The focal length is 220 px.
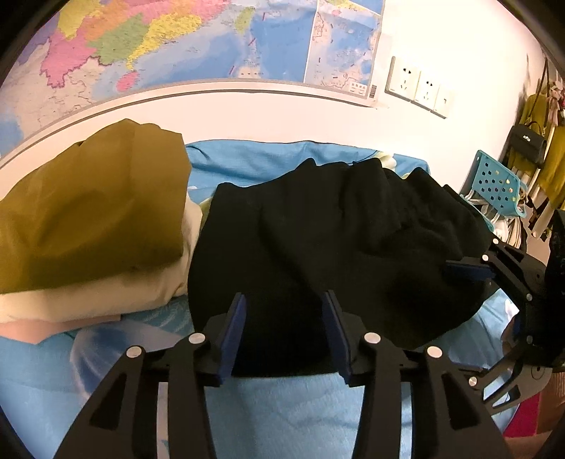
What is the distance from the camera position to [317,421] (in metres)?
0.116

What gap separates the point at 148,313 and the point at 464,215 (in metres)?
0.400

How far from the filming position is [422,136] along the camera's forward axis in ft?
1.339

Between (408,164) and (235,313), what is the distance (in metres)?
0.535

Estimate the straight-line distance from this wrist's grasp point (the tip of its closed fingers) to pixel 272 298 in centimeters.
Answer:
2.7

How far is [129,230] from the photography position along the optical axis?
0.125 m

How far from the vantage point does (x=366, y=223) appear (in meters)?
0.227

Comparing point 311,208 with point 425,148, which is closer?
point 311,208

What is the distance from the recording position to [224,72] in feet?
0.766

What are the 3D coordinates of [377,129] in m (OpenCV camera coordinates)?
(0.194, -0.231, 0.370)

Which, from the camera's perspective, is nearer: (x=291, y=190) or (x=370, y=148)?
(x=291, y=190)

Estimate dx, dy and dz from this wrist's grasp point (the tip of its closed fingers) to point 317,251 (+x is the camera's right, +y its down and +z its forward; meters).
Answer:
(0.032, -0.027, 0.062)

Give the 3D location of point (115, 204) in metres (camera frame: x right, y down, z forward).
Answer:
(-0.117, -0.027, 0.119)

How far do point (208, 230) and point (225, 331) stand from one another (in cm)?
12.8

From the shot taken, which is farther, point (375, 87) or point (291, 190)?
point (375, 87)

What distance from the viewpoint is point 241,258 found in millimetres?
176

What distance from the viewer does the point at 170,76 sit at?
0.691ft

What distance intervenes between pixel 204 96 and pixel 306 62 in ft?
0.536

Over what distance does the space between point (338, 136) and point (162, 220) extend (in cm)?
34.5

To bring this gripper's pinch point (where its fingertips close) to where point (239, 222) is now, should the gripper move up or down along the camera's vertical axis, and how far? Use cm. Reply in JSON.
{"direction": "up", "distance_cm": 5.4}

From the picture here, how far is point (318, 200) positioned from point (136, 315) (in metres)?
0.219

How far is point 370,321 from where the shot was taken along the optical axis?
157 mm

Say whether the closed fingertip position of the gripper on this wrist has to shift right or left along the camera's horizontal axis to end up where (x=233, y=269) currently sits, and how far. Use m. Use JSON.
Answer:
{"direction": "left", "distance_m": 0.038}

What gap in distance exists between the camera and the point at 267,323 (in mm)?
144

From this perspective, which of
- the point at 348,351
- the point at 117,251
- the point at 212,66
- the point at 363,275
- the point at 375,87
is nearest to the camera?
the point at 348,351

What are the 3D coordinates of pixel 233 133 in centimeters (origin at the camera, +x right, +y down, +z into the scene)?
(-7.7, -17.3, 31.1)

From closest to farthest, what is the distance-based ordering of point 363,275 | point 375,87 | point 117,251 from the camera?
point 117,251
point 363,275
point 375,87
